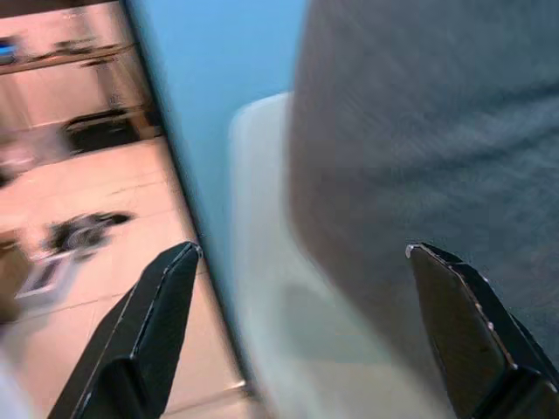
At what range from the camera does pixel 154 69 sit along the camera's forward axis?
48.0cm

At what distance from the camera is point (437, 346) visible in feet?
0.31

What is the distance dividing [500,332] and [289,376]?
47.3cm

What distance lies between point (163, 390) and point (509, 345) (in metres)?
0.07

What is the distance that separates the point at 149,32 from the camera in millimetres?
455

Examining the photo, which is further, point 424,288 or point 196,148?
point 196,148

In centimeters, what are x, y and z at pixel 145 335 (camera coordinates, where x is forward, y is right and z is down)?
(7.2, -2.8, 2.6)

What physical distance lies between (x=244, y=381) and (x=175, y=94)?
0.74m

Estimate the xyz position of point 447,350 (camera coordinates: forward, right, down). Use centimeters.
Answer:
(8.8, 4.1, 3.5)

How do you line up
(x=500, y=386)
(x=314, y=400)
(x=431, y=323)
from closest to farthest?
(x=500, y=386) → (x=431, y=323) → (x=314, y=400)

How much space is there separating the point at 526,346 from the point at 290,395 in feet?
1.51

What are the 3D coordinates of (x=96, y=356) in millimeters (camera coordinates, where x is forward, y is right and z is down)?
(67, -36, 28)

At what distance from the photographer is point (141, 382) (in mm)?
70

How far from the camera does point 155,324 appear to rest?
7.6cm

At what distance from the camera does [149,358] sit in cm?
7.3

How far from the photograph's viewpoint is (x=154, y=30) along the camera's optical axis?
455 mm

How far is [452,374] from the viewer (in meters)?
0.09

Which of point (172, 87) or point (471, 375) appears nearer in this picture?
point (471, 375)

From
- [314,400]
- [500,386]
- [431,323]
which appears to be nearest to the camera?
[500,386]

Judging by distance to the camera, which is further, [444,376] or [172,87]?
[172,87]

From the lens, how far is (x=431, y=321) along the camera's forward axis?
99mm

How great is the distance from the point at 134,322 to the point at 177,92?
0.48 metres

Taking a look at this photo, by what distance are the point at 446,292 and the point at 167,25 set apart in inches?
19.14
